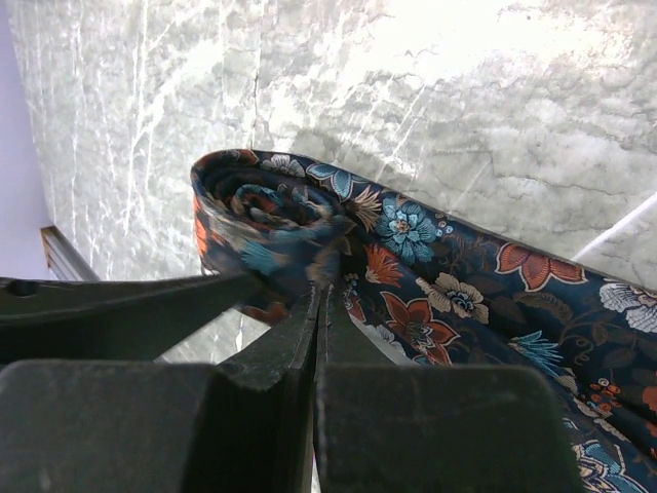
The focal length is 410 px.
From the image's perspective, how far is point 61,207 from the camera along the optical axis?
56.1 cm

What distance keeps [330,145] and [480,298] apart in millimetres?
96

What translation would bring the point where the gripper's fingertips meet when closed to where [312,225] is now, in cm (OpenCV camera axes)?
(-0.4, -2.6, 1.3)

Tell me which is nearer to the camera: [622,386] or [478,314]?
[622,386]

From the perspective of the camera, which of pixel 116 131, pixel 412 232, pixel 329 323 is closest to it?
pixel 329 323

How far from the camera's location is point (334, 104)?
0.595 feet

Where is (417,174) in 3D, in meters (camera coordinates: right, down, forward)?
(0.032, -0.028, 0.162)

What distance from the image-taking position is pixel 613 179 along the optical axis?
0.12m

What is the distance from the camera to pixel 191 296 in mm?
153

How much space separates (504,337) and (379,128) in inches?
3.75

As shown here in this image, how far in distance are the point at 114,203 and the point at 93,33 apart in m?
0.16

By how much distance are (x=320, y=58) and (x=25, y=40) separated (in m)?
0.49

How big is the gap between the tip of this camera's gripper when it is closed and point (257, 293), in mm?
36

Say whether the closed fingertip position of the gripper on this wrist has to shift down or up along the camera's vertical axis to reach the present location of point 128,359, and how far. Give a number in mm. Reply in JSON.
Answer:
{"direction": "down", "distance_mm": 27}

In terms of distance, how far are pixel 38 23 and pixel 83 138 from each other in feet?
0.44

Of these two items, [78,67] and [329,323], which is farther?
[78,67]

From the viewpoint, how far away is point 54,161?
20.66 inches

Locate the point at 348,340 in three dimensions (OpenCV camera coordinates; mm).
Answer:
(3, 22, 92)

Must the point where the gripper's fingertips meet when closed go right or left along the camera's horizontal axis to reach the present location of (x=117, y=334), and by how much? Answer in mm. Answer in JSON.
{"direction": "left", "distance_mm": 74}

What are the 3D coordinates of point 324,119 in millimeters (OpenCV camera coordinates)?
(-5, -58, 188)

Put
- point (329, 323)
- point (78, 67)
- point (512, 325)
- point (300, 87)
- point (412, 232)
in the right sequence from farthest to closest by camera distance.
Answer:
point (78, 67) → point (300, 87) → point (412, 232) → point (512, 325) → point (329, 323)

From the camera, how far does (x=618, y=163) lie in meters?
0.12

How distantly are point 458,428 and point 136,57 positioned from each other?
1.137 ft

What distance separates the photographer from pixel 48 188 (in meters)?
0.58

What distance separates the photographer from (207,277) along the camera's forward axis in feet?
0.52

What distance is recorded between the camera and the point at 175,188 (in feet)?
1.01

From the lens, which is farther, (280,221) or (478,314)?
(280,221)
